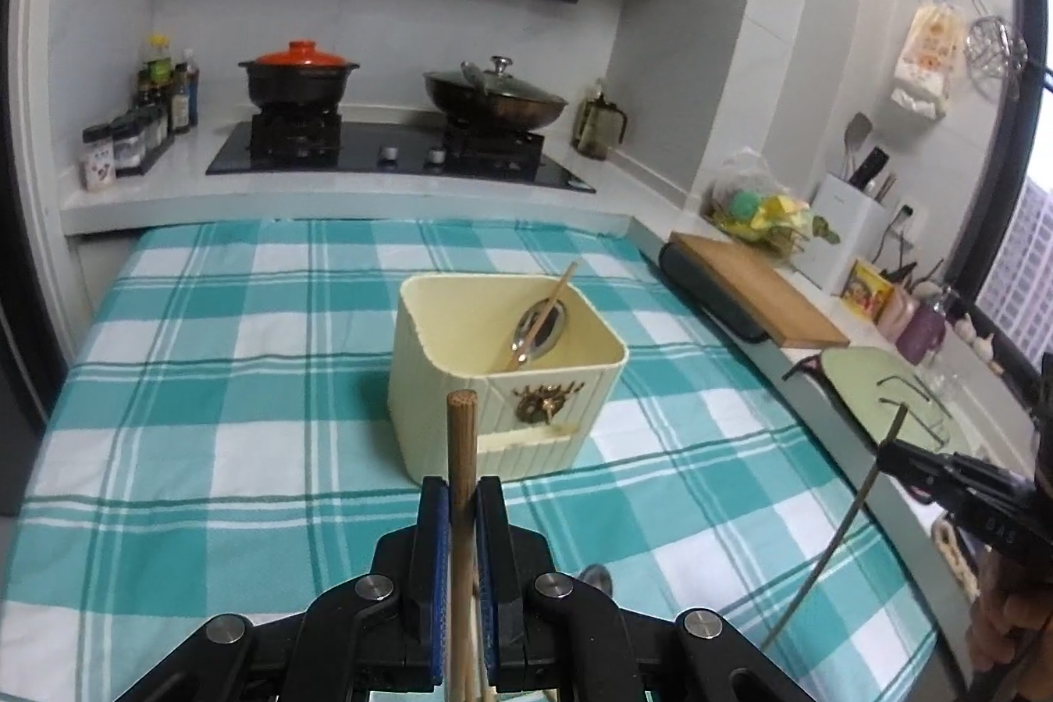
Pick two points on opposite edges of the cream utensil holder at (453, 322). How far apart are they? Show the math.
Physical span: about 17.7 cm
Edges: (506, 481), (510, 275)
Span in pixels = sqrt((510 - 506)^2 + (481 - 275)^2) = 206 px
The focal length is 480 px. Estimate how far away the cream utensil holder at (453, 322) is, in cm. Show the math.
Depth = focal length * physical span / span in pixels = 480 * 17.7 / 206 = 41.2 cm
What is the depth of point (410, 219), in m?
0.755
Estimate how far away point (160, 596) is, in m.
0.257
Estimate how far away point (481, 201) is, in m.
0.767
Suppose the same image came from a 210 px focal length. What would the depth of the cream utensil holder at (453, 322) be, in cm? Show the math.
Depth = focal length * physical span / span in pixels = 210 * 17.7 / 206 = 18.0 cm
